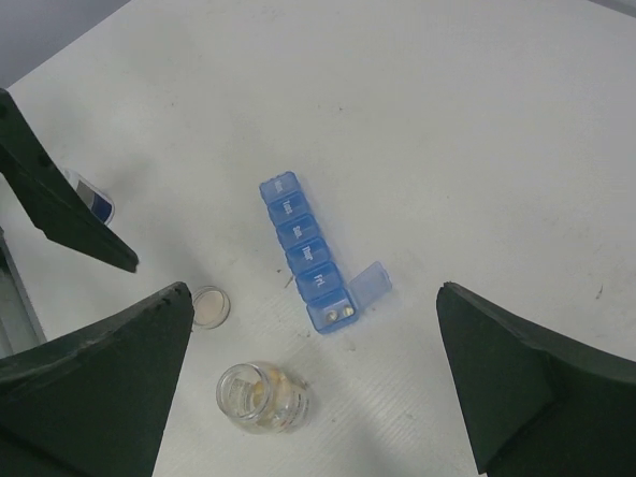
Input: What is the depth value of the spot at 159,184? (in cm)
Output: 50.2 cm
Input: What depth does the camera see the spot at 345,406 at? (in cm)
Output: 34.2 cm
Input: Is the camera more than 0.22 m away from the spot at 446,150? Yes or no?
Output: yes
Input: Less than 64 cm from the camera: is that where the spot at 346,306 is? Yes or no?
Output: yes
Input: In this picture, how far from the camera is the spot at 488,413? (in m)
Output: 0.106 m
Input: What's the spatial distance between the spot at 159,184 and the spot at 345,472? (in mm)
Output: 372 mm
